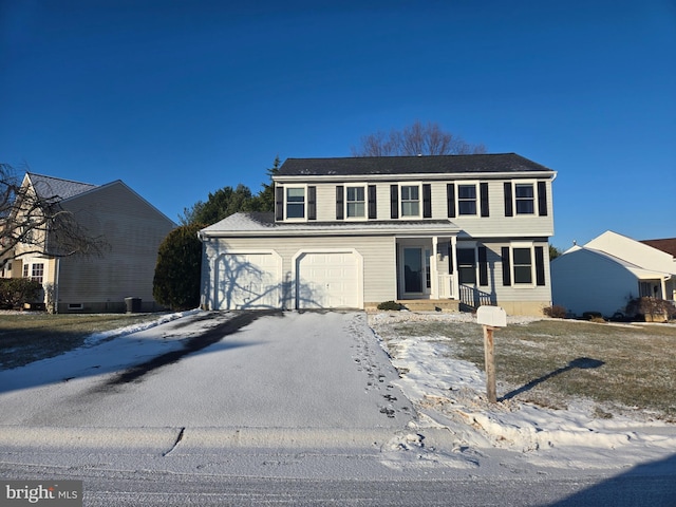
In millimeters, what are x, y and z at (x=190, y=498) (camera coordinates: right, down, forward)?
(-1153, 1913, 3055)

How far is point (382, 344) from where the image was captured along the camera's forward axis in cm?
849

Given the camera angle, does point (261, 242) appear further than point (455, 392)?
Yes

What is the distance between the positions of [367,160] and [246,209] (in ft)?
52.0

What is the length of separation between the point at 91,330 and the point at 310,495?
9058 millimetres

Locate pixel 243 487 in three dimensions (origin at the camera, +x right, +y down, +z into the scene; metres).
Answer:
(-0.78, 1.93, 3.22)

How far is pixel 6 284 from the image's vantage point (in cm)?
1786

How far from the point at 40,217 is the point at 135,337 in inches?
357

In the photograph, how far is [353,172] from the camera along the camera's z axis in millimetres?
17391

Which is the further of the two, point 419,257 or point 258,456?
point 419,257

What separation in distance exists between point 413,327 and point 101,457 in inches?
313

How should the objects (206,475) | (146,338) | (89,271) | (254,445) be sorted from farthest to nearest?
(89,271) > (146,338) > (254,445) > (206,475)

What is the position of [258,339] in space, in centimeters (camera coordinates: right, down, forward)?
(-187, 202, 916)

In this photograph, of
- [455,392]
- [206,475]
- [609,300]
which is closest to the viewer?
[206,475]

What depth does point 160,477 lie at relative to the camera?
335 centimetres

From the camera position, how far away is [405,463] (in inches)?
145

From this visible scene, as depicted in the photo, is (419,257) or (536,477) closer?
(536,477)

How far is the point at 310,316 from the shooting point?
42.9ft

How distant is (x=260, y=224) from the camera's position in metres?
16.5

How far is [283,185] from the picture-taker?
1722 cm

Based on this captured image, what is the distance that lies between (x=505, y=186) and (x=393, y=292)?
22.4ft

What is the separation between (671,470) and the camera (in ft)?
11.7

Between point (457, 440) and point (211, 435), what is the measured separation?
2610 mm
